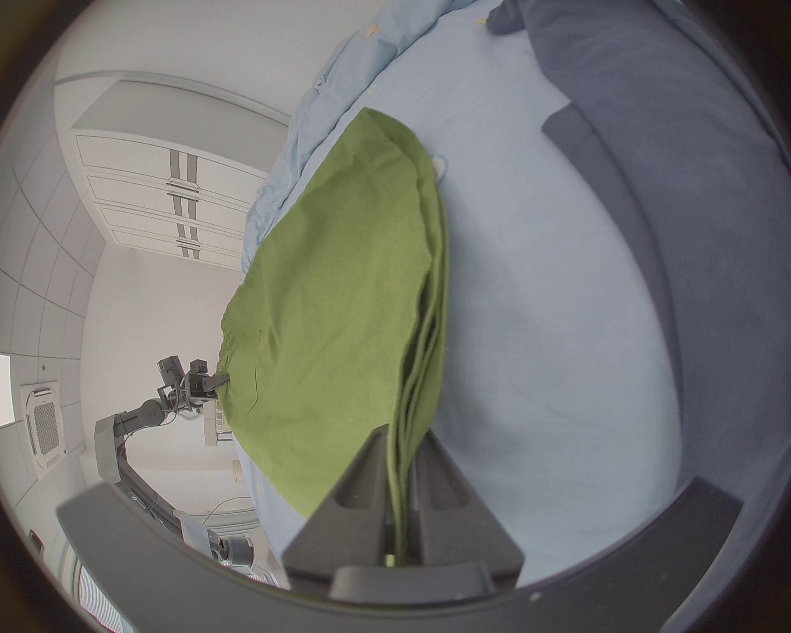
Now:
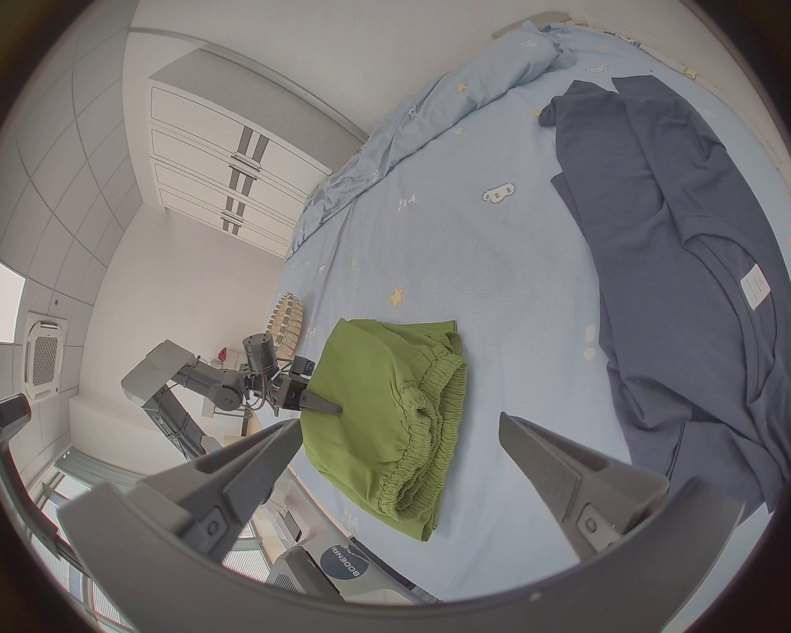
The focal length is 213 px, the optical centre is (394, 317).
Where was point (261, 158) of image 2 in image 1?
[196, 178]
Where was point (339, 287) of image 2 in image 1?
hidden
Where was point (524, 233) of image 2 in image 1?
[471, 311]
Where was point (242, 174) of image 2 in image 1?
[183, 199]
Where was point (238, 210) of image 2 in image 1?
[192, 234]
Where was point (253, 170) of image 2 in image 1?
[192, 192]
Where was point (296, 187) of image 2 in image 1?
[239, 200]
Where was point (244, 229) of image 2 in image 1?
[203, 252]
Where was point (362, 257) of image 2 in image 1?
hidden
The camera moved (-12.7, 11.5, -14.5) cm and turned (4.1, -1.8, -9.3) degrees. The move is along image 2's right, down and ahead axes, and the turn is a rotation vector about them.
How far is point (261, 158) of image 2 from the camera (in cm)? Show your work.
Match in image 1: (196, 178)
Lens distortion: too large to triangulate
Depth ≈ 108.0 cm
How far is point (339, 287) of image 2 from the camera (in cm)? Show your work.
Match in image 1: hidden, so can't triangulate
Depth ≈ 55.0 cm
